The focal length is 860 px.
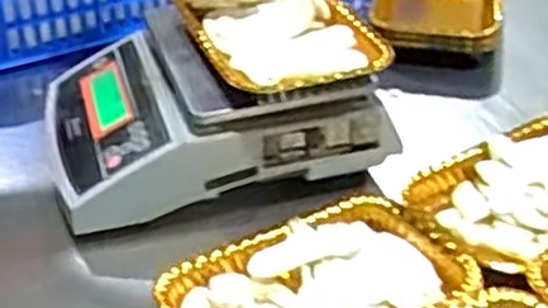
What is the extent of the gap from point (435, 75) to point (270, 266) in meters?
0.342

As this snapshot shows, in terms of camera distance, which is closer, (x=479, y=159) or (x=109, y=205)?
(x=109, y=205)

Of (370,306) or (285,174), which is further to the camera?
(285,174)

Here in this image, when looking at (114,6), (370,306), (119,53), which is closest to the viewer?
(370,306)

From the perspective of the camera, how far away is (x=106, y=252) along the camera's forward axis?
613mm

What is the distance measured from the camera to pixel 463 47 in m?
0.816

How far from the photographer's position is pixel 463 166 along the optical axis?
0.664m

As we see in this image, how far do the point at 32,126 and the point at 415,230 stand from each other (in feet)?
1.133

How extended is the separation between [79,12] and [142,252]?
318mm

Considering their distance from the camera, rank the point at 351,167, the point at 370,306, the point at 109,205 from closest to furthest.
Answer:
the point at 370,306, the point at 109,205, the point at 351,167

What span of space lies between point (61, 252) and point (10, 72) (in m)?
0.282

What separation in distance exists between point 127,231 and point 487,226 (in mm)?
254

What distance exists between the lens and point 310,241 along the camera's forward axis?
0.575 meters

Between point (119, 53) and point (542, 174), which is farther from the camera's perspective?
point (119, 53)

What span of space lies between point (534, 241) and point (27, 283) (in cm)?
34.7

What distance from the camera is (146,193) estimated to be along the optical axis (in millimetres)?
599

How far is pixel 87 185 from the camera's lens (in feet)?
1.980

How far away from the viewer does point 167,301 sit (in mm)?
537

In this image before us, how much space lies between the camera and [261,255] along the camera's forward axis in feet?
1.831

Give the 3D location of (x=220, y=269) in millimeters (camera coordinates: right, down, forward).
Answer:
(-35, 75, 568)

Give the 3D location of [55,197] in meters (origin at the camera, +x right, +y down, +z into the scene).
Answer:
(-0.163, 0.032, 0.642)

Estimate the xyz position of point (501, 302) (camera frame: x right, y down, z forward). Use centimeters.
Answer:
(13.8, 9.0, 53.3)

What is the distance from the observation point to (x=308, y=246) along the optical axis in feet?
1.865
